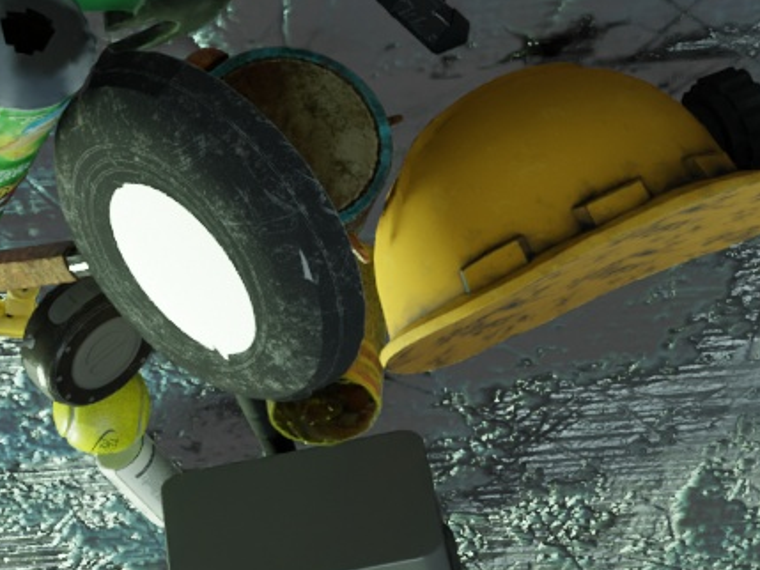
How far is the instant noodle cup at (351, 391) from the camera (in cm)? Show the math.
Opposite edges: (370, 246), (278, 433)
Actual size ≈ 13.2 cm
Size in the image = √((370 - 278)² + (433 - 246)²) = 208 px
Focal length ≈ 1630 px
Depth = focal length · actual size / size in the image = 1630 · 13.2 / 208 = 103.4 cm
